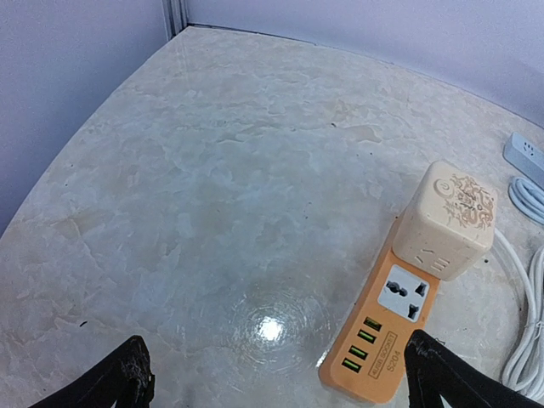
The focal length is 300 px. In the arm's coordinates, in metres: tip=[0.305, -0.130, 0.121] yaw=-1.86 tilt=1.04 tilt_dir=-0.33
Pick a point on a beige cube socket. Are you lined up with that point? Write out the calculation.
Beige cube socket: at (446, 229)
Spot straight below the gripper: (263, 367)
Error right in the image ~ 0.104 m
Error up in the image ~ 0.063 m
Image right, in the arm's axes = (cos(yaw), sin(yaw)) = (cos(-1.86), sin(-1.86)) = (-0.285, -0.958)
Image up, in the arm's axes = (-sin(yaw), cos(yaw)) = (0.958, -0.285)
Move = error right * image right + error up * image up = 0.104 * (-0.285, -0.958) + 0.063 * (0.958, -0.285) = (0.031, -0.118) m
Target = tip + move = (0.305, -0.130) + (0.031, -0.118) = (0.336, -0.248) m
Distance to move = sqrt(0.031**2 + (-0.118)**2) = 0.122 m
Lined up (within 0.02 m)? 0.122 >= 0.02, so no
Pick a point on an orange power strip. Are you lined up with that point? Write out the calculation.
Orange power strip: at (363, 365)
Spot straight below the gripper: (263, 367)
Error right in the image ~ 0.063 m
Error up in the image ~ -0.003 m
Image right, in the arm's axes = (cos(yaw), sin(yaw)) = (cos(-1.86), sin(-1.86)) = (-0.285, -0.958)
Image up, in the arm's axes = (-sin(yaw), cos(yaw)) = (0.958, -0.285)
Move = error right * image right + error up * image up = 0.063 * (-0.285, -0.958) + (-0.003) * (0.958, -0.285) = (-0.021, -0.059) m
Target = tip + move = (0.305, -0.130) + (-0.021, -0.059) = (0.284, -0.189) m
Distance to move = sqrt((-0.021)**2 + (-0.059)**2) = 0.063 m
Lined up (within 0.02 m)? 0.063 >= 0.02, so no
